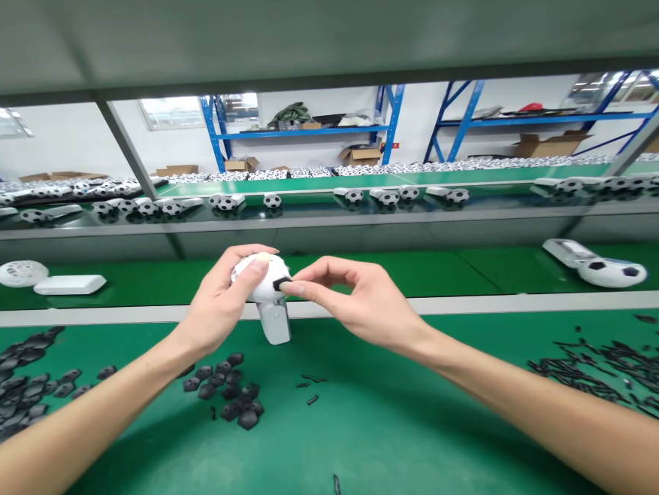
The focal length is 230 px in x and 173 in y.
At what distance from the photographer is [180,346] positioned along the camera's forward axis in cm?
16.9

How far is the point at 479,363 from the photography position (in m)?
0.188

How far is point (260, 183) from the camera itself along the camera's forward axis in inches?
91.56

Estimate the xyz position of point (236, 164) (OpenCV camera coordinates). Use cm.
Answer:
(-99.0, -116.7, 236.0)

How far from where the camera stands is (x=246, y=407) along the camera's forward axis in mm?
228

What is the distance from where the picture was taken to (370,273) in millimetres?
210

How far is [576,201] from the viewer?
1.089 m

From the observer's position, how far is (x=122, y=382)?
0.485 ft

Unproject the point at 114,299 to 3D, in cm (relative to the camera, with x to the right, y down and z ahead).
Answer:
(-40.9, 13.0, 38.1)

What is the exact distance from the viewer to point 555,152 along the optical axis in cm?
330.2

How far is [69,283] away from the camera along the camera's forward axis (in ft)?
1.140

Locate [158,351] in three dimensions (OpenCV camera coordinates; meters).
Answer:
(-0.138, 0.112, 0.167)
